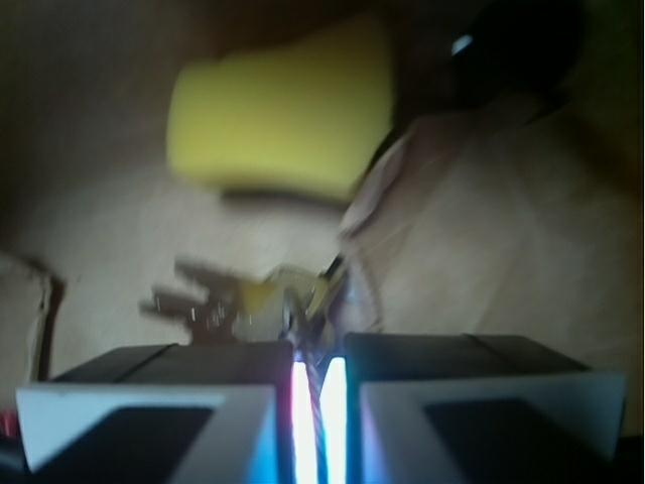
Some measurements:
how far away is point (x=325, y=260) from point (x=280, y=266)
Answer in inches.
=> 0.5
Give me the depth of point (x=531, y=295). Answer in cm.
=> 8.9
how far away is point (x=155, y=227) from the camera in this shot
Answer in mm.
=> 108
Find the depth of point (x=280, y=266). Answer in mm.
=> 101
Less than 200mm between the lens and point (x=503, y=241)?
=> yes
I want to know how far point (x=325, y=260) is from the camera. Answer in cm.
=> 10.0
